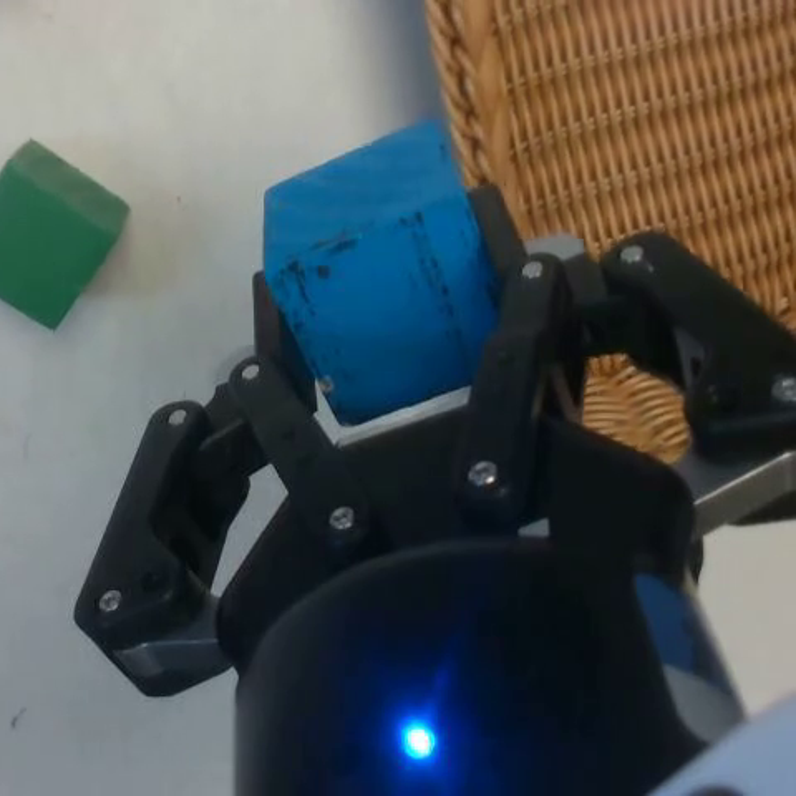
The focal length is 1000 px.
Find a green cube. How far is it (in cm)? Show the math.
Position in the image: (45, 228)
Endpoints: (2, 298), (78, 173)
Span in the image = √((78 - 2)² + (298 - 173)²) = 146 px
Real span ≈ 6.1 cm
Distance from the camera = focal length × real span / span in the image = 1000 × 6.1 / 146 = 41.8 cm
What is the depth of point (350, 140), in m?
0.429
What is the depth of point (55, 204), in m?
0.390
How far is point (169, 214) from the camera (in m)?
0.442
